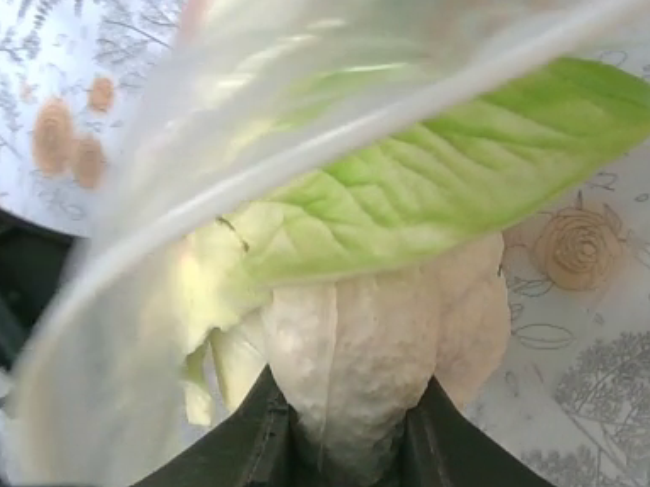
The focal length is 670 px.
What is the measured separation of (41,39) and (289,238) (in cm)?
36.7

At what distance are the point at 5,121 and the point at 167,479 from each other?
1.389 feet

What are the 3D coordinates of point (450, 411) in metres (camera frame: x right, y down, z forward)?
(0.020, 0.027, 0.106)

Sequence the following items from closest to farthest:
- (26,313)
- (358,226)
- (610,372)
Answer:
1. (358,226)
2. (610,372)
3. (26,313)

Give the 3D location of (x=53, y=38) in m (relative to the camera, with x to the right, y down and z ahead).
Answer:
(-0.159, -0.120, 0.406)

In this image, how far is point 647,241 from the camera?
0.196 m

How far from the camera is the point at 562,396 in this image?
21.2cm

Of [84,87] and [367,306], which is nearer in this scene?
[367,306]

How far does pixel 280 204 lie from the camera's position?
11.3cm

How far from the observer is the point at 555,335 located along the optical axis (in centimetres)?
21.4

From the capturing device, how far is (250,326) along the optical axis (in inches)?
4.81

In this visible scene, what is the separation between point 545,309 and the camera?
0.708ft

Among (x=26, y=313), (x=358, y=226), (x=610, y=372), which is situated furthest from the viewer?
(x=26, y=313)

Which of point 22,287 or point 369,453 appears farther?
point 22,287

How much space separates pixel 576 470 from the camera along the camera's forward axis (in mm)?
209

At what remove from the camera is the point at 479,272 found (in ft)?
0.407

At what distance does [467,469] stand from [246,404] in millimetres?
43

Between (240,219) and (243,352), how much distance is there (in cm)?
2.7

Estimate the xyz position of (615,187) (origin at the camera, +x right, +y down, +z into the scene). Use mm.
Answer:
(89, -17, 202)

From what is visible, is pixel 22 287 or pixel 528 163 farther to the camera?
pixel 22 287

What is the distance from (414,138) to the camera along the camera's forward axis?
0.111m

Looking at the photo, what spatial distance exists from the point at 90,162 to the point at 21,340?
0.169 metres
